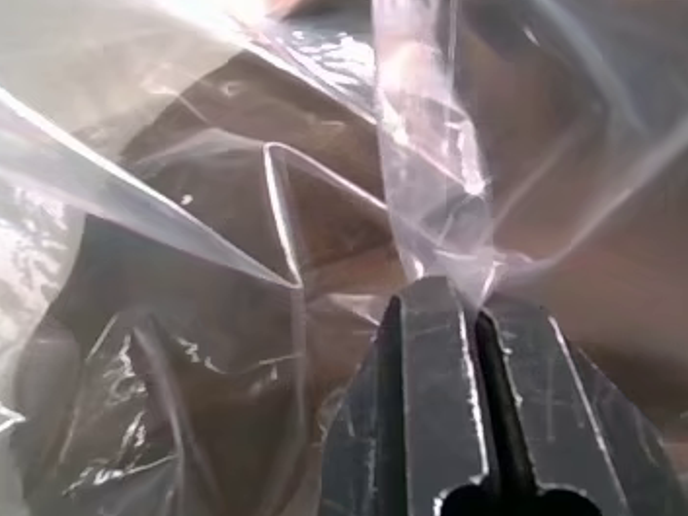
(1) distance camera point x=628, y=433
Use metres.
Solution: 0.068 metres
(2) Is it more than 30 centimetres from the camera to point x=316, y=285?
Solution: no
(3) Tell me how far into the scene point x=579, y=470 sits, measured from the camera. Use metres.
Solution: 0.064 metres
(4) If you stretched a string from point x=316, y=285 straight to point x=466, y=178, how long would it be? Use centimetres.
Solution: 3.5 centimetres
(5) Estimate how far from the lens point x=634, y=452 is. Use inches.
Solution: 2.6 inches
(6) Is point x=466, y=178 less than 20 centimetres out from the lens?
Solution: yes
